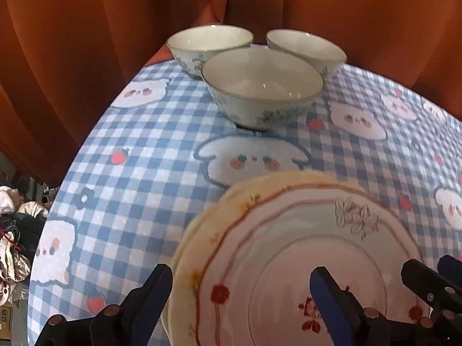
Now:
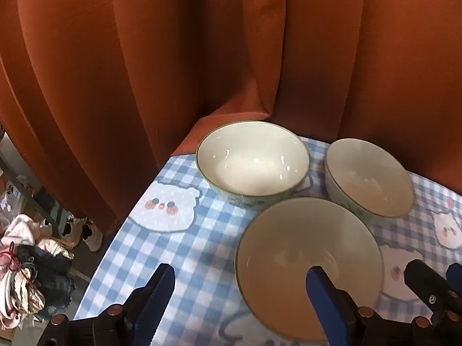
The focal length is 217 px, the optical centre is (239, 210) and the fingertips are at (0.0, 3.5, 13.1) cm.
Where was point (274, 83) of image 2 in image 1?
out of view
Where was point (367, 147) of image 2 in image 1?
[302, 33]
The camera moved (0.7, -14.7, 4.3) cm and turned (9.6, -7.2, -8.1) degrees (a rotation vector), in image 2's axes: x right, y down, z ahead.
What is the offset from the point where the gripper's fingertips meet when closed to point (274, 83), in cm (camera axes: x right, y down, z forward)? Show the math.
Same point in image 1: out of view, so can't triangulate
Depth by eye ≈ 25.1 cm
Right of the camera ≈ 4.6 cm
Down from the camera ≈ -16.9 cm
From the fingertips = (right, down, depth) - fingertips = (4.6, -16.9, 25.1) - (0.0, 3.5, 13.1) = (4.6, -20.4, 12.0) cm
Between the fingers? no
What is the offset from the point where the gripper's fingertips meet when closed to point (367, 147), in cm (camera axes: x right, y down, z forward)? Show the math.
Same point in image 1: (302, 33)
Lens distortion: too large to triangulate
Depth by eye ≈ 25.0 cm
Right of the camera ≈ 17.5 cm
Down from the camera ≈ -8.7 cm
From the fingertips = (right, down, depth) - fingertips = (17.5, -8.7, 25.0) - (0.0, 3.5, 13.1) = (17.5, -12.2, 11.9) cm
Between the fingers? no
